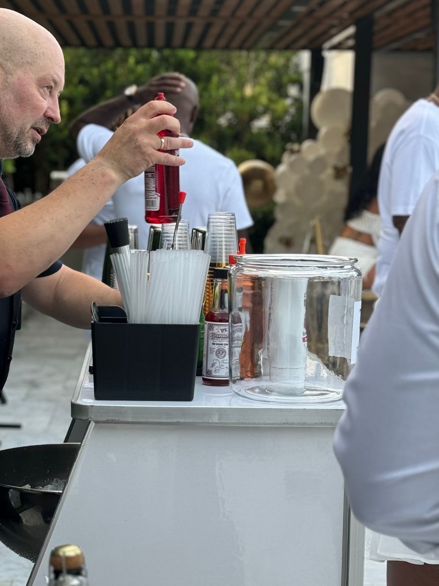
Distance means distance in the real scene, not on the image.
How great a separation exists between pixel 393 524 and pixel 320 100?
31.5 ft

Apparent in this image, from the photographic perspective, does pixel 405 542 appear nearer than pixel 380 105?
Yes

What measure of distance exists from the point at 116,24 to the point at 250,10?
1637 millimetres

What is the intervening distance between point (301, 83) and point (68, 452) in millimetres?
15179

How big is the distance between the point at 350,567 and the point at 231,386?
0.42 m

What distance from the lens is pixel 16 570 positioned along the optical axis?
364 centimetres

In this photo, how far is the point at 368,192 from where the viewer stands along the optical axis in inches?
209

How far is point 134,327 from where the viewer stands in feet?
5.64

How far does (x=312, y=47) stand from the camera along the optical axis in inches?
432

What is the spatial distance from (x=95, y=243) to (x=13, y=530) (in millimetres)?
2226

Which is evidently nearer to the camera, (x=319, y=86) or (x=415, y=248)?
(x=415, y=248)

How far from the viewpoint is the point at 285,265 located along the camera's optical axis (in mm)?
1981

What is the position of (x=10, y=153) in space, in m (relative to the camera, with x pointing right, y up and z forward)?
(-0.45, 0.30, 2.03)

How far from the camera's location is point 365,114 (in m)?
9.50

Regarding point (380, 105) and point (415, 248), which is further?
point (380, 105)

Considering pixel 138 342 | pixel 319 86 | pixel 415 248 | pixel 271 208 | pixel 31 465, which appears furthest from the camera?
pixel 271 208

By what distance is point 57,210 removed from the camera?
1.70 m

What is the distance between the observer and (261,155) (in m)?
15.4

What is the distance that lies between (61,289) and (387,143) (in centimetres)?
229

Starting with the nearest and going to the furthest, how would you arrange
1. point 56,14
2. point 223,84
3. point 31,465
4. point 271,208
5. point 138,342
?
point 138,342, point 31,465, point 56,14, point 271,208, point 223,84

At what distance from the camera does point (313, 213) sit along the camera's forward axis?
9629 mm

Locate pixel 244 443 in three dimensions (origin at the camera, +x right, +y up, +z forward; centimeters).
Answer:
(4, -27, 175)

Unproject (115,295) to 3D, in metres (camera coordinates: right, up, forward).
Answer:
(-0.24, 0.00, 2.17)
